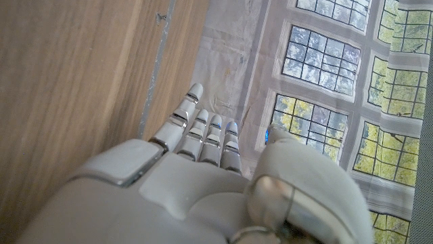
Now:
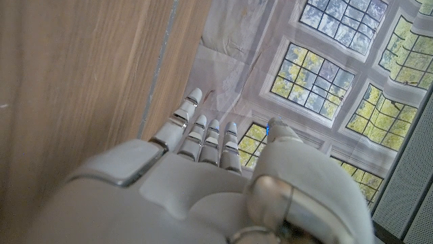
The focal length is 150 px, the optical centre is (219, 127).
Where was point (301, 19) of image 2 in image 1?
[283, 72]
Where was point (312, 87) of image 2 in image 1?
[308, 133]
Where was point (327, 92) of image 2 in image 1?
[324, 136]
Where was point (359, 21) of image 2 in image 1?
[338, 66]
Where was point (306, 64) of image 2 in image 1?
[297, 111]
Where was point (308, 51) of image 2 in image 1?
[296, 99]
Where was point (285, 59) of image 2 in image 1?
[275, 110]
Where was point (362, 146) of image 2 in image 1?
[377, 188]
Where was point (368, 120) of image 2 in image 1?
[374, 158]
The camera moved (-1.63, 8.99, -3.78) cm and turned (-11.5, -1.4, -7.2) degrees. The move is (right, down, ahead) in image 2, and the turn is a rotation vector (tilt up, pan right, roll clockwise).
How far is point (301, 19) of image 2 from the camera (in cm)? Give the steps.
In image 1: (283, 72)
Lens distortion: small, but non-square pixels can throw off triangulation
Depth ≈ 50.6 cm
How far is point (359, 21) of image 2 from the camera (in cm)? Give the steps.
In image 1: (338, 66)
Lens distortion: small, but non-square pixels can throw off triangulation
Depth ≈ 51.5 cm
